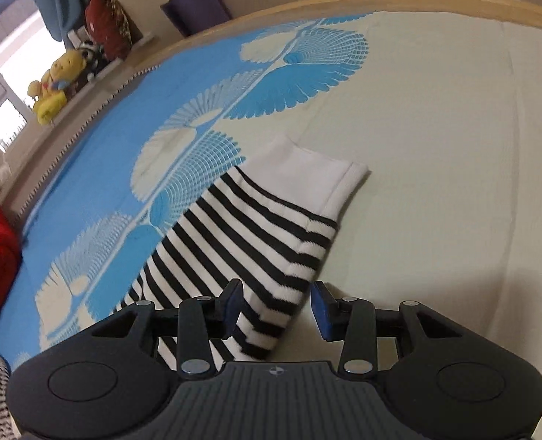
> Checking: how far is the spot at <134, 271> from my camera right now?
About 22.9 centimetres
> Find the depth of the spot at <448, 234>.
About 13.0 centimetres
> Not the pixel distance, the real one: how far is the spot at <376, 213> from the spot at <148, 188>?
About 25.9 centimetres
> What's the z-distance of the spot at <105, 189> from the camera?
About 38.8 centimetres
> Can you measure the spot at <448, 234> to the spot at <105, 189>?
About 45.1 centimetres
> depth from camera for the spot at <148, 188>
About 30.6 centimetres
